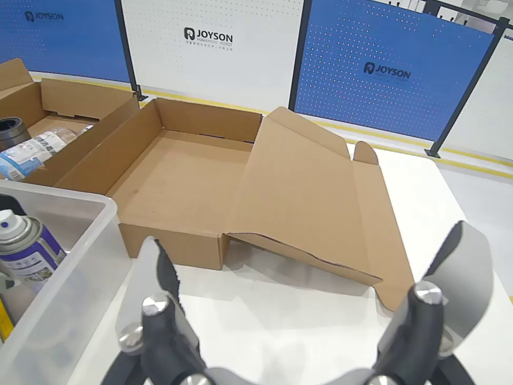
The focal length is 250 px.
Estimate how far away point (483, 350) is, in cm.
29.9
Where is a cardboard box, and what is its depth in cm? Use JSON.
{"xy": [183, 171], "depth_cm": 43.6}
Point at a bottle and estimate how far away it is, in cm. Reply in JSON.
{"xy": [20, 161], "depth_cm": 30.9}
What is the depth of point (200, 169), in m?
0.449
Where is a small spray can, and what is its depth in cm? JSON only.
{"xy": [22, 242], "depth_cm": 19.4}
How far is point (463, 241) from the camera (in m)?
0.085
